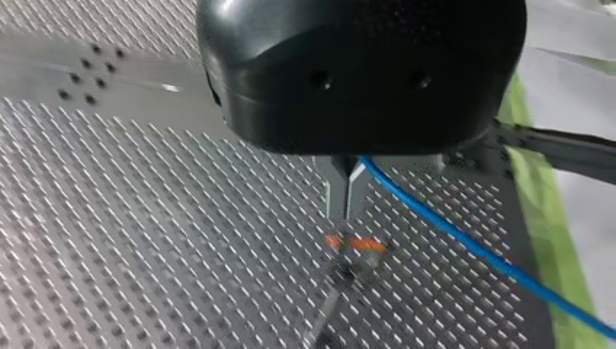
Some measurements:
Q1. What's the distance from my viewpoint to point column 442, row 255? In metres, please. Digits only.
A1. 0.452

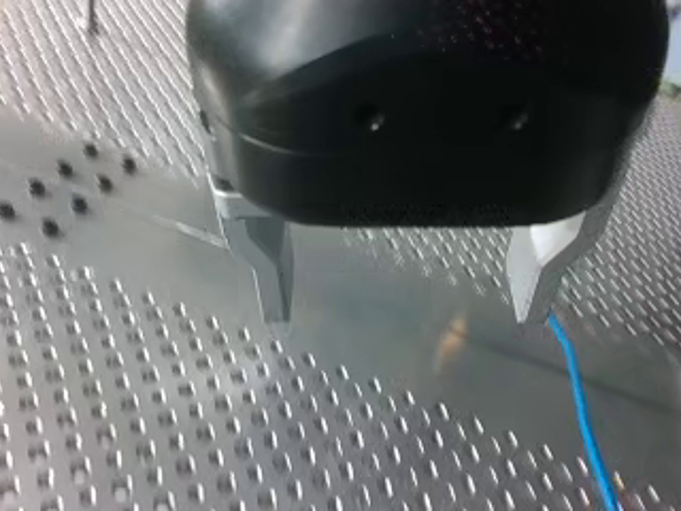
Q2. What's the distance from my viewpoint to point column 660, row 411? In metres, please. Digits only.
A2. 0.398

